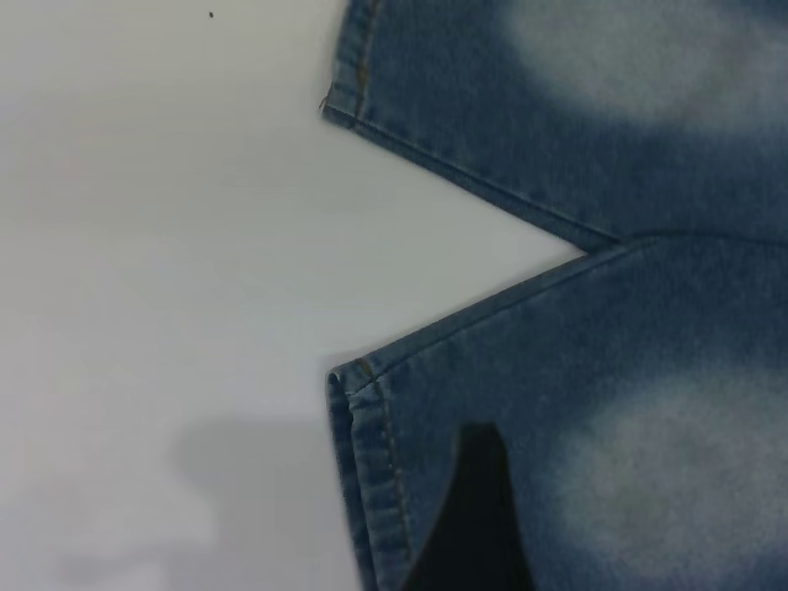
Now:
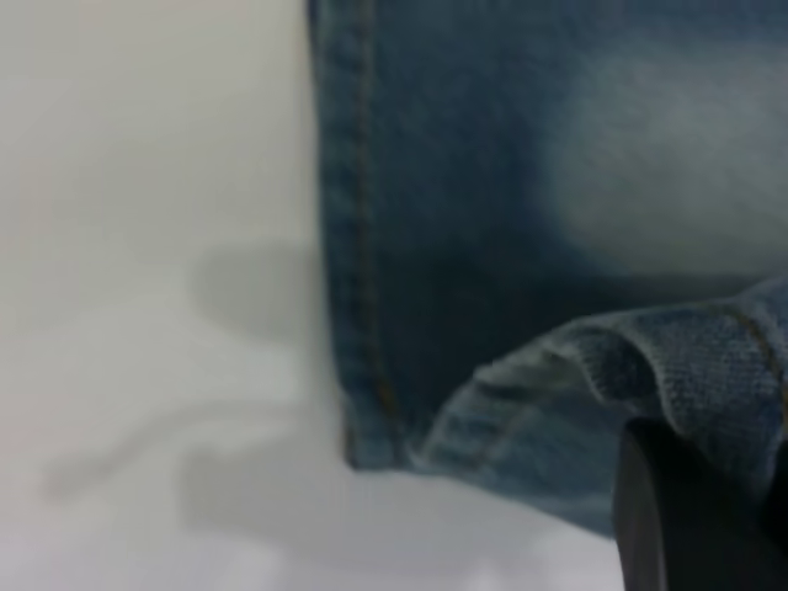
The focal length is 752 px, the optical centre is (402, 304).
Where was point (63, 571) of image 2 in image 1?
[351, 182]
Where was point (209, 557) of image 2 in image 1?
[431, 208]
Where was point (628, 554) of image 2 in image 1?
on the gripper
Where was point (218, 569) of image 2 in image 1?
[434, 215]
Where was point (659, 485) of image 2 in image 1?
on the gripper
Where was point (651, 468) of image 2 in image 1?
on the gripper
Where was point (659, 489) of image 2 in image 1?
on the gripper
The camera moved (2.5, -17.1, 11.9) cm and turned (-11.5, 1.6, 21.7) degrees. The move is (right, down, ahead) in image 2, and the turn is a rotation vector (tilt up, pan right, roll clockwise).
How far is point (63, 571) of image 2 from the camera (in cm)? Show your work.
Same point in image 1: (351, 182)
Lens distortion: small
Corrected for the turn = (351, 182) rotated by (11.5, -1.6, -21.7) degrees = (254, 57)
Disparity in y = 57 − 571 = -514 px
Pixels from centre = 57 − 304 = -247 px
Depth = (focal length × move down − pixels from centre × move ahead) / disparity = (752 × (-17.1) − (-247) × 11.9) / (-514) = (-12859.2 − (-2939.3)) / (-514) = -9919.9 / (-514) = 19.3 cm
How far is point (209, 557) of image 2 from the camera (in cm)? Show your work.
Same point in image 1: (431, 208)
Lens distortion: small
Corrected for the turn = (431, 208) rotated by (11.5, -1.6, -21.7) degrees = (343, 52)
Disparity in y = 52 − 557 = -505 px
Pixels from centre = 52 − 304 = -252 px
Depth = (focal length × move down − pixels from centre × move ahead) / disparity = (752 × (-17.1) − (-252) × 11.9) / (-505) = (-12859.2 − (-2998.8)) / (-505) = -9860.4 / (-505) = 19.5 cm
